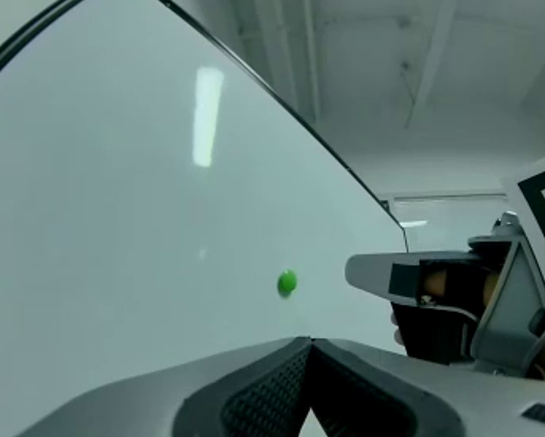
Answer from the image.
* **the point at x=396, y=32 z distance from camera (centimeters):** 171
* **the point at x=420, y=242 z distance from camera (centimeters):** 193
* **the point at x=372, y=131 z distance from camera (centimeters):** 247
